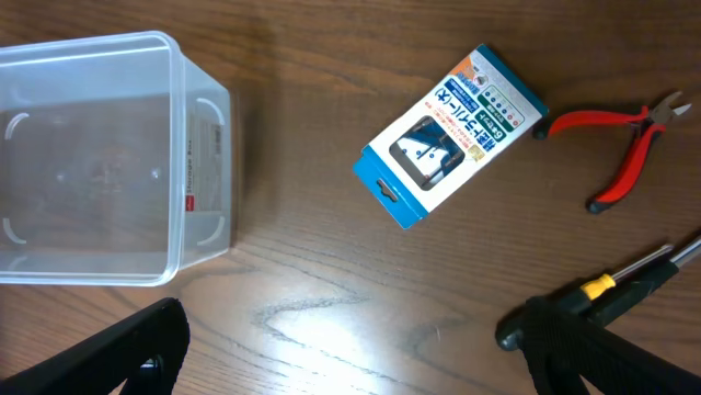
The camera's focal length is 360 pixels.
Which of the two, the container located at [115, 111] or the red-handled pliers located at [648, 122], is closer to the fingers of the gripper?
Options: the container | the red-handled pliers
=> the red-handled pliers
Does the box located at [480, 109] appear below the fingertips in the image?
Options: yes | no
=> no
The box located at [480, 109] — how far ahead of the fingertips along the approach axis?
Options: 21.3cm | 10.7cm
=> 21.3cm
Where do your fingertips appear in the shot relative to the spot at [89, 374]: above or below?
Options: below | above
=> above
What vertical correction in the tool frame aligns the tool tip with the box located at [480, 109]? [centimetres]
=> 1.7cm up
